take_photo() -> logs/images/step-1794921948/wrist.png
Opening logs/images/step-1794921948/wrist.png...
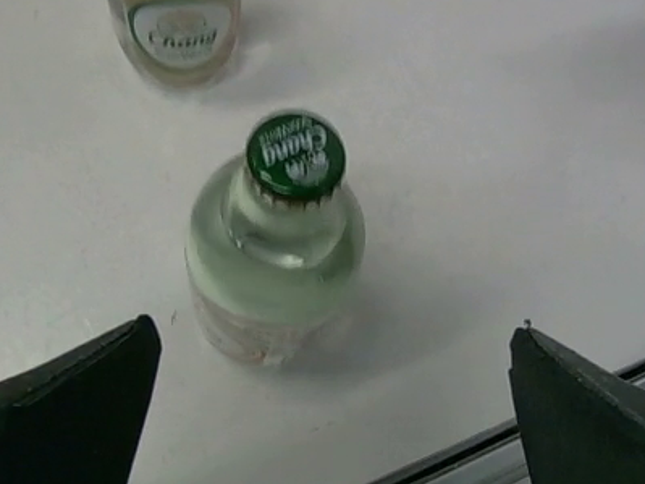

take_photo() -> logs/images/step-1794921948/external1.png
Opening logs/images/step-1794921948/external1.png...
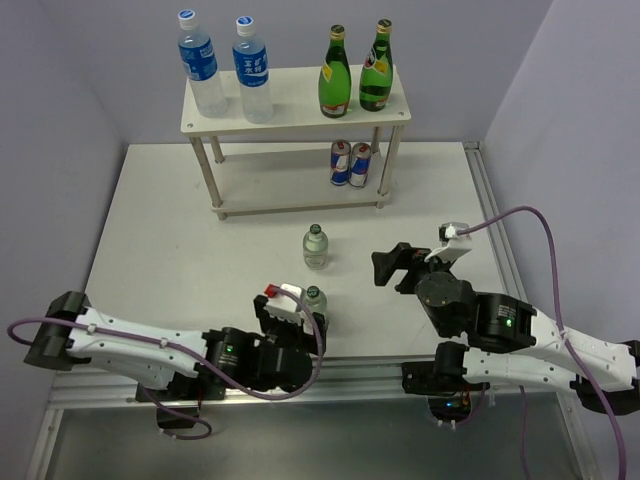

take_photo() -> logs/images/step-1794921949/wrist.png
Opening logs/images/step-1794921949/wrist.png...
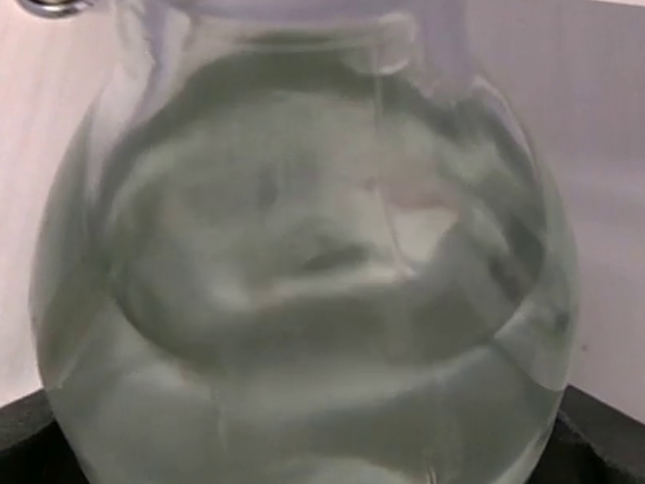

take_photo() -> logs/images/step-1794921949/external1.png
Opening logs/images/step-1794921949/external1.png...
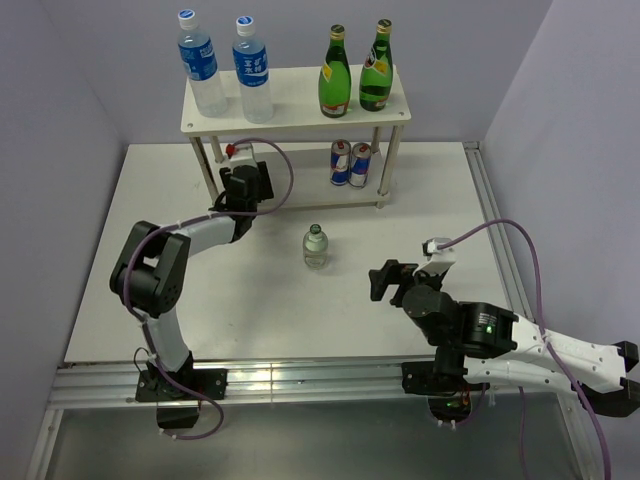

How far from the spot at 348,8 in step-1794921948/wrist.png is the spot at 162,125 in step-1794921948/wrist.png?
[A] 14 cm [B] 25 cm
A

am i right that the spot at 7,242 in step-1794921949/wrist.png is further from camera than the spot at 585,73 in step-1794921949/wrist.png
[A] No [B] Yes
A

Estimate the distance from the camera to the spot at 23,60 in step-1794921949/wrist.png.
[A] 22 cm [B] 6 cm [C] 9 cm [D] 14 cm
A

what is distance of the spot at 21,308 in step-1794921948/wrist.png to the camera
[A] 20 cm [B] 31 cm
B

